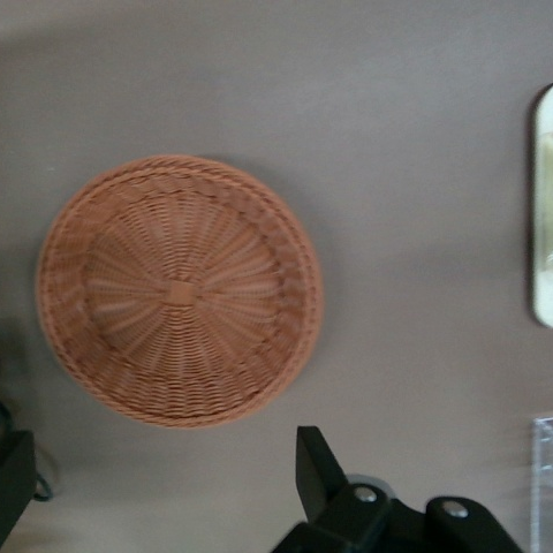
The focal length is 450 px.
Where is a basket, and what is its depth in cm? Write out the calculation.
Position in the image: (181, 288)
Opposite edges: (37, 291), (322, 291)
Span in the image = 322 − 37 = 285 px
True span ≈ 29.1 cm
Distance = focal length × true span / span in the image = 450 × 29.1 / 285 = 45.9 cm
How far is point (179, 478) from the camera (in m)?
0.584
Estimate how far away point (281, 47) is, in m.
0.440
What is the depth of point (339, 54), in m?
0.440
